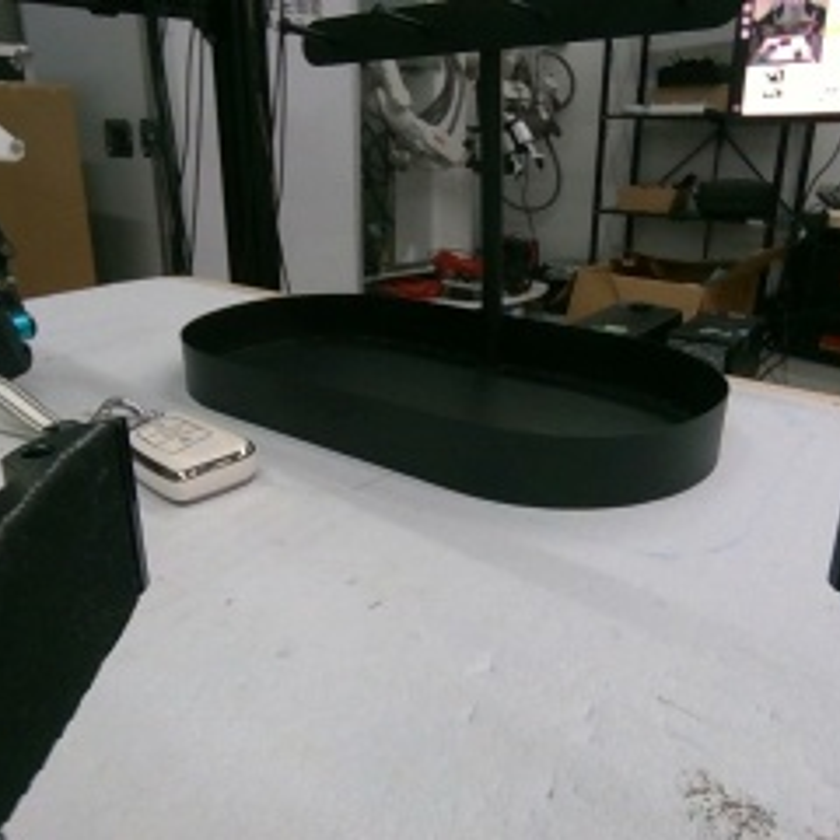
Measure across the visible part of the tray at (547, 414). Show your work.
Actual size ≈ 25.2 cm
Edge pixels: (186, 358), (718, 443)
Apparent size = √((718 - 186)² + (443 - 358)²) = 539 px
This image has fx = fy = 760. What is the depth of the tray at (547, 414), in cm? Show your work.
Distance = focal length × actual size / apparent size = 760 × 25.2 / 539 = 35.5 cm
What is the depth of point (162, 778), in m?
0.17
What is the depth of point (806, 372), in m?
2.66
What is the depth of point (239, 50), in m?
1.35
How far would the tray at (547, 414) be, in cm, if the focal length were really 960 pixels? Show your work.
Distance = focal length × actual size / apparent size = 960 × 25.2 / 539 = 44.9 cm
